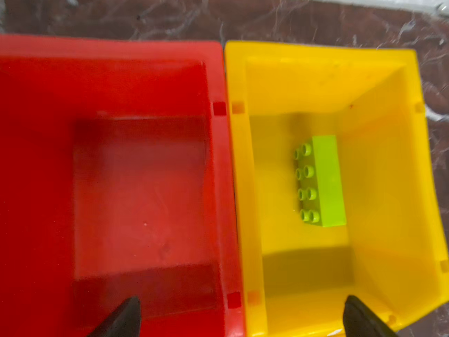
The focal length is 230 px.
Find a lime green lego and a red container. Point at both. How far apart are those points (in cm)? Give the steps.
Lime green lego: at (315, 156), depth ≈ 17.6 cm
Red container: at (93, 207), depth ≈ 17.6 cm
Gap across the image ≈ 17.1 cm
Depth gap = 17.6 - 17.6 = 0.0 cm
Straight-line distance = √(gap across the image² + depth gap²) = √(17.1² + 0.0²) = 17.1 cm
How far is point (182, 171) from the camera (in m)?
0.19
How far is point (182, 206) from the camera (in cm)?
18.6
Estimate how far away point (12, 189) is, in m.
0.12
